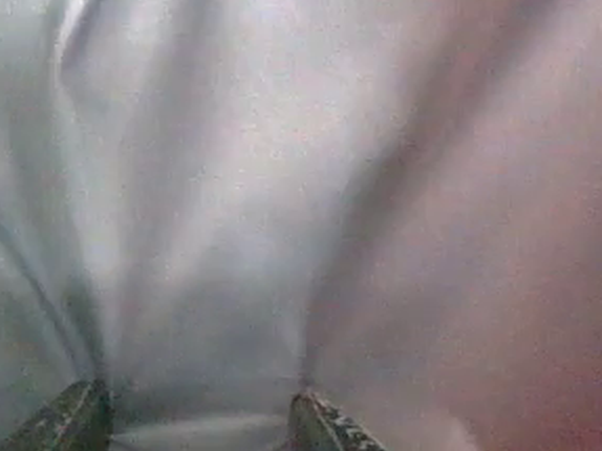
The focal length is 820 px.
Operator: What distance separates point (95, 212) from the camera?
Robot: 5.3 inches.
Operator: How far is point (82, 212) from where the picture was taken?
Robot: 5.3 inches.
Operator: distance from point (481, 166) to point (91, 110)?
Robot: 2.7 inches.
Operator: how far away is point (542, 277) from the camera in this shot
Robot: 6.0 inches.
